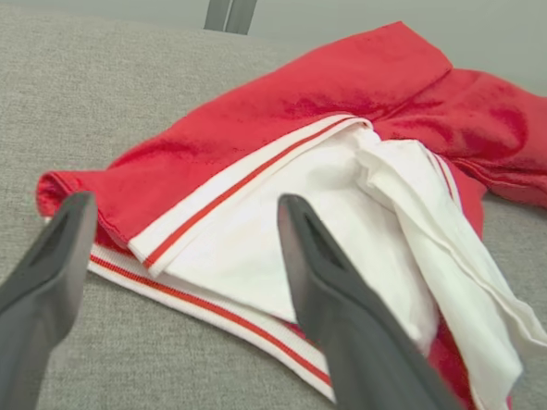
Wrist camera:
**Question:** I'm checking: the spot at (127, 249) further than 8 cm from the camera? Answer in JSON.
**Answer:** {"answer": true}

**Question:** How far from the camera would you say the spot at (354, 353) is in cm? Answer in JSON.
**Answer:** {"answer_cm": 7.4}

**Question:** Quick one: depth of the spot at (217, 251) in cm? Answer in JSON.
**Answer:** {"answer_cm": 19.8}

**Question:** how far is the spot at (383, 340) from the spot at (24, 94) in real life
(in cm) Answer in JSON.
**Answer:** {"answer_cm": 25.3}

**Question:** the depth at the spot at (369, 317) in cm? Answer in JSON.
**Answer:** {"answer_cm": 7.8}

